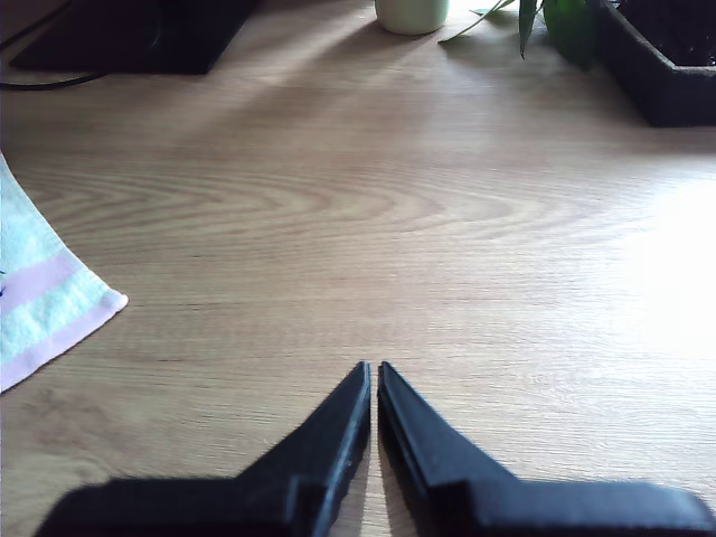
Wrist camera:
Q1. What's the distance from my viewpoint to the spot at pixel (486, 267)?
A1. 24.1 cm.

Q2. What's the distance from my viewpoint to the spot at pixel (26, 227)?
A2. 27.0 cm.

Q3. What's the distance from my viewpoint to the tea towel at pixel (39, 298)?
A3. 24.0 cm.

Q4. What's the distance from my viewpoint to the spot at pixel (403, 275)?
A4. 23.9 cm.

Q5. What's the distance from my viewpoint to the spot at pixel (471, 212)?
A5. 26.5 cm.

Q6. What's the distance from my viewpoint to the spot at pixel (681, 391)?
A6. 19.8 cm.

